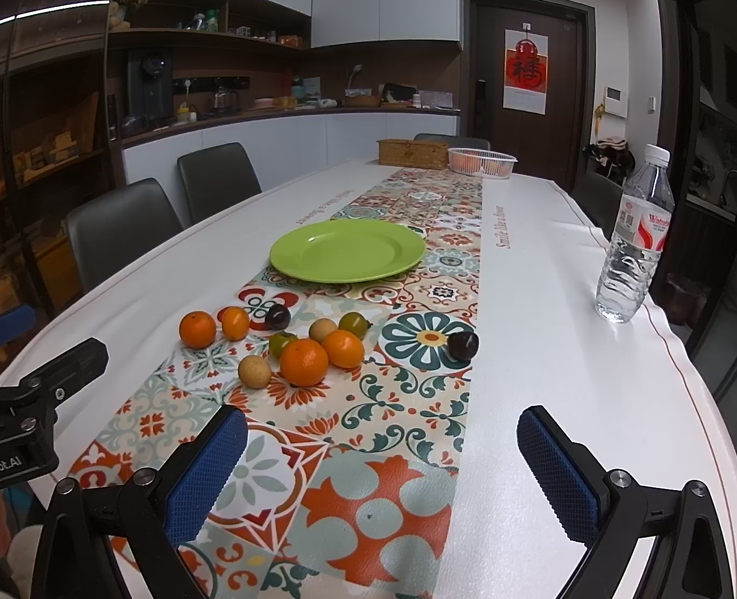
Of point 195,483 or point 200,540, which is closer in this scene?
point 195,483

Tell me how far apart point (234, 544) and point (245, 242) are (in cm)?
48.8

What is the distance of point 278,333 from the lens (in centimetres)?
28.6

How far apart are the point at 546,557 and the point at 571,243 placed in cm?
57.0

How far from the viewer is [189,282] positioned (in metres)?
0.428

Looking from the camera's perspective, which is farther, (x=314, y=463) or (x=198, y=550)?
(x=314, y=463)

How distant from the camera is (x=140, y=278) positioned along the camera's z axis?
452 millimetres

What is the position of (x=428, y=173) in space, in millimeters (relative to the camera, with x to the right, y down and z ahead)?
(201, -432, 1060)

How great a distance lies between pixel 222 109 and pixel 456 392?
6.325 ft

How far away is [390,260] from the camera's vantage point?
0.446 meters

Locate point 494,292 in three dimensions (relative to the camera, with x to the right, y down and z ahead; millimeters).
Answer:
(157, -9, 389)

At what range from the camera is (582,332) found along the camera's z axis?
316 mm

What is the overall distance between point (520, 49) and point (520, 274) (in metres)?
2.418

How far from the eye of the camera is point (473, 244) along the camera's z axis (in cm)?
52.1

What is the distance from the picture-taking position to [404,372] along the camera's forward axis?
0.275 metres

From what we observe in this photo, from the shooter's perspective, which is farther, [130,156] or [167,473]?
[130,156]

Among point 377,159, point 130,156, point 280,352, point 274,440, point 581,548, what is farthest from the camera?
point 377,159

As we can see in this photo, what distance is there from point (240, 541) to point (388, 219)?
1.872ft

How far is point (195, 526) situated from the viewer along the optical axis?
63 mm

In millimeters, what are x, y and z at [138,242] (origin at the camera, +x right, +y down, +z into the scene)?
(-692, -175, 804)

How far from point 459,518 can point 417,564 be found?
0.041 metres

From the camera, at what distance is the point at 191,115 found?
1.334 meters

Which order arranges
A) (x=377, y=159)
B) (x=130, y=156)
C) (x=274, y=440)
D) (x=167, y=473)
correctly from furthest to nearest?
(x=377, y=159)
(x=130, y=156)
(x=274, y=440)
(x=167, y=473)
